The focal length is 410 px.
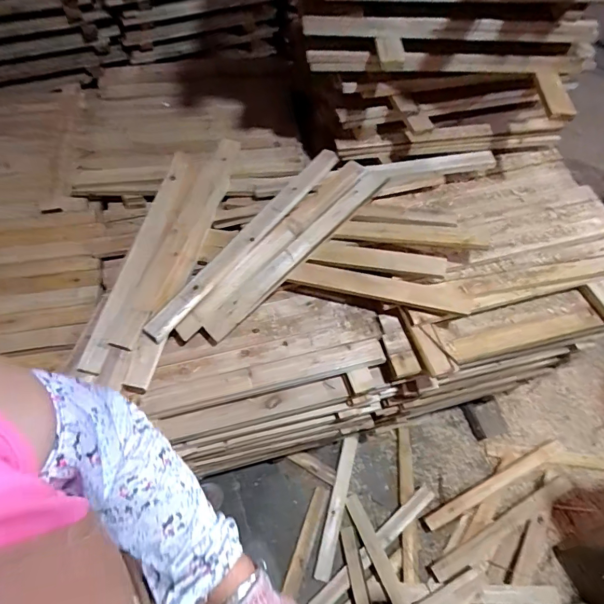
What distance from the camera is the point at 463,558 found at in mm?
1101

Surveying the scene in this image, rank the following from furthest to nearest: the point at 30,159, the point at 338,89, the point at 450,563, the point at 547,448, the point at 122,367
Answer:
the point at 547,448
the point at 450,563
the point at 30,159
the point at 338,89
the point at 122,367

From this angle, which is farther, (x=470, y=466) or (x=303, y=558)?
(x=470, y=466)

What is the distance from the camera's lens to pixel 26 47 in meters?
1.185

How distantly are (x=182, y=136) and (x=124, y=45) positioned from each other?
486 mm

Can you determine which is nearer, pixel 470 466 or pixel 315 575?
pixel 315 575

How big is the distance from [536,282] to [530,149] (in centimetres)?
32.9

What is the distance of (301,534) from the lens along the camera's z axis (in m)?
1.163

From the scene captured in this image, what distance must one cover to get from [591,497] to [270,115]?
4.579 ft

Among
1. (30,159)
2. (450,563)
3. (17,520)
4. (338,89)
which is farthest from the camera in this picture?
(450,563)

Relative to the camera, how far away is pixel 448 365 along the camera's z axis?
0.714m

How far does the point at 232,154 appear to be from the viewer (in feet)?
3.003

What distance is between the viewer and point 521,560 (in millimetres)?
1100

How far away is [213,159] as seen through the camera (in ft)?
2.842

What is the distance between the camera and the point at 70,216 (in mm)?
883

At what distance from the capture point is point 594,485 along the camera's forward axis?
1247 millimetres

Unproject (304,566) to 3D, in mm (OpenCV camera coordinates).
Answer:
(8, 713, 1117)

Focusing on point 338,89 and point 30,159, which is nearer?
point 338,89

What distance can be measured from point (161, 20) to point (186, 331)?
82.3 centimetres

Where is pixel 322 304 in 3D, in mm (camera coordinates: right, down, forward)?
(40, 5, 809)

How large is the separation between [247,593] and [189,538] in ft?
0.229

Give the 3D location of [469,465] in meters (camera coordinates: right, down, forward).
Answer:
(0.510, 0.498, 1.265)

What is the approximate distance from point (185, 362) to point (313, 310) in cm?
25.5
